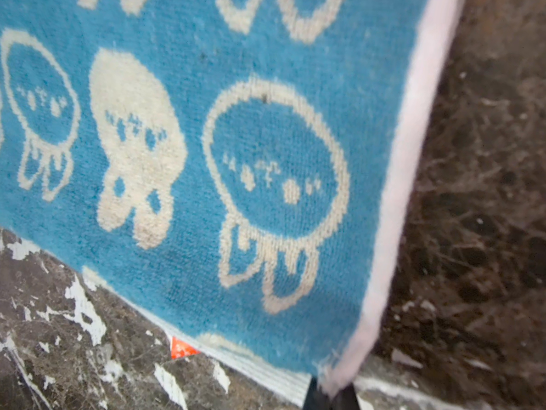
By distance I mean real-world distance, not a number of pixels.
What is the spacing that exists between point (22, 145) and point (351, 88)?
15.9 cm

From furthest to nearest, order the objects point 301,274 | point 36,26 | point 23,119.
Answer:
1. point 23,119
2. point 36,26
3. point 301,274

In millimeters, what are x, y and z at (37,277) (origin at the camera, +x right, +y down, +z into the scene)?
(-144, 43, 224)

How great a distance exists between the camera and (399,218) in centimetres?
8.6

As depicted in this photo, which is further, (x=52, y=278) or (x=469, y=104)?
(x=52, y=278)

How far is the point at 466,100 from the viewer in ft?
0.247

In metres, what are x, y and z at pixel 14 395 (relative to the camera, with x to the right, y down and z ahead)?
(-0.197, 0.141, 0.281)

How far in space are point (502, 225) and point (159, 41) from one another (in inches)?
4.44

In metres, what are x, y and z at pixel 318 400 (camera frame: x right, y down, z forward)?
(0.012, 0.046, 0.077)

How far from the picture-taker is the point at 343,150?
87mm

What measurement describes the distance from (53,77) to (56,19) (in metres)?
0.021

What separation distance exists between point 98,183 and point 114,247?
2.6cm

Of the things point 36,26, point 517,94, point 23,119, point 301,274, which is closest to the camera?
point 517,94

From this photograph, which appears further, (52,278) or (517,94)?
(52,278)

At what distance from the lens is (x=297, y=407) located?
12.5cm

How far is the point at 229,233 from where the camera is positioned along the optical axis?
0.113m

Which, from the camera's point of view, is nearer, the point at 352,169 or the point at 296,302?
the point at 352,169

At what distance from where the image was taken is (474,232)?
79 millimetres

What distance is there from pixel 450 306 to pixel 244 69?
8.9cm

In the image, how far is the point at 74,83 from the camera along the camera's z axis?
13.3 cm

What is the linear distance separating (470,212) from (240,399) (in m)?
0.124

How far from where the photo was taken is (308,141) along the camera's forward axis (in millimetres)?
89

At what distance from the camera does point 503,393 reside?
0.264 feet
